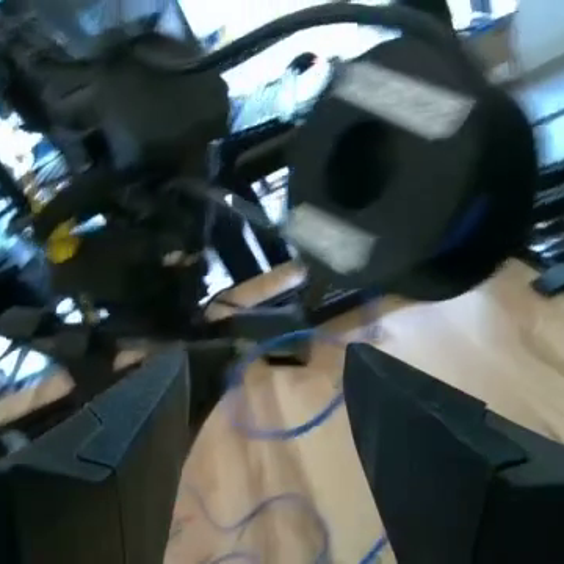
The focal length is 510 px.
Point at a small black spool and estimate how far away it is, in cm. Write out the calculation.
Pixel: (434, 193)
Endpoints: (388, 290), (437, 49)
Span in pixels = √((437 - 388)² + (290 - 49)²) = 246 px
True span ≈ 6.6 cm
Distance from the camera = focal length × true span / span in pixels = 510 × 6.6 / 246 = 13.7 cm
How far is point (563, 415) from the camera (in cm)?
36.9
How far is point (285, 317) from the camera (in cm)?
25.8
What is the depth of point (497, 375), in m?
0.426
